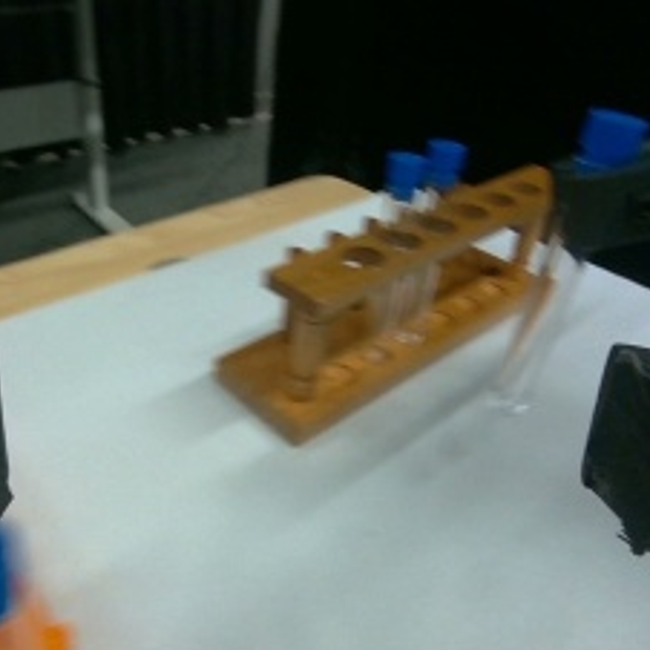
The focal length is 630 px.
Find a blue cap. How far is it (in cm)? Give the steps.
Position in the image: (614, 130)
Edge pixels: (614, 110), (614, 168)
Size in the image = 168 − 110 = 58 px
Physical size ≈ 1.8 cm
Depth = focal length × physical size / size in the image = 630 × 1.8 / 58 = 19.6 cm
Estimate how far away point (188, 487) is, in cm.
28.8
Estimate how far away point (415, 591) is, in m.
0.250
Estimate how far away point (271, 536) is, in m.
0.269
